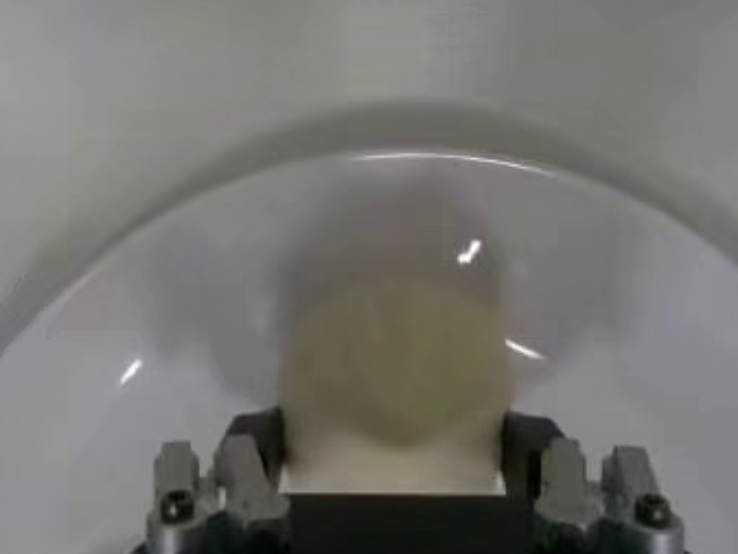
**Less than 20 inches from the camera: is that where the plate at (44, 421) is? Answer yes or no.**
Yes

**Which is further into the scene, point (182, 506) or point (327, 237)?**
point (327, 237)

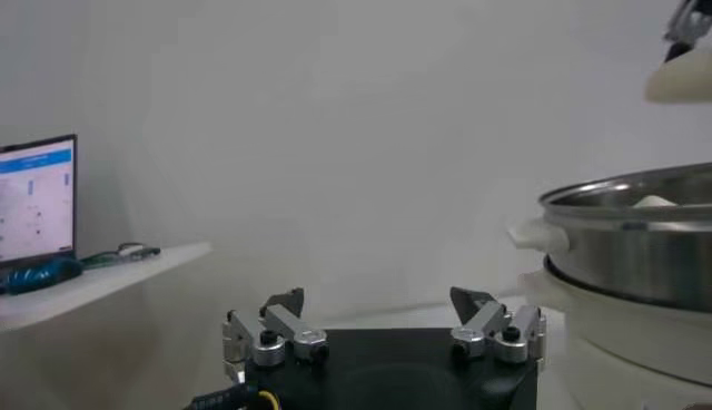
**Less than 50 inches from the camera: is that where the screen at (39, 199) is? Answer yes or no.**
Yes

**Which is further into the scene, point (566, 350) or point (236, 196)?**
point (236, 196)

